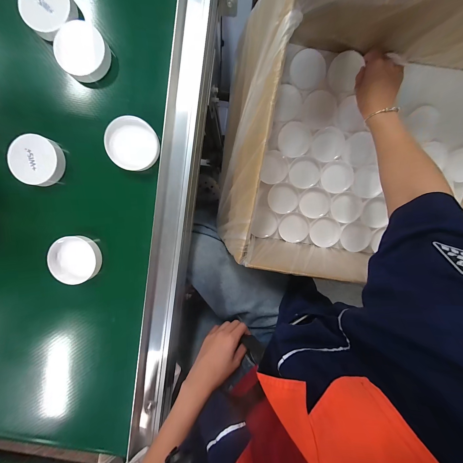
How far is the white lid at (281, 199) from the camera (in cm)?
52.0
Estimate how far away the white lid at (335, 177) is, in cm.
50.2
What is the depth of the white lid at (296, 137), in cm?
49.0
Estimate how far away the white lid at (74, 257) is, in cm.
33.9
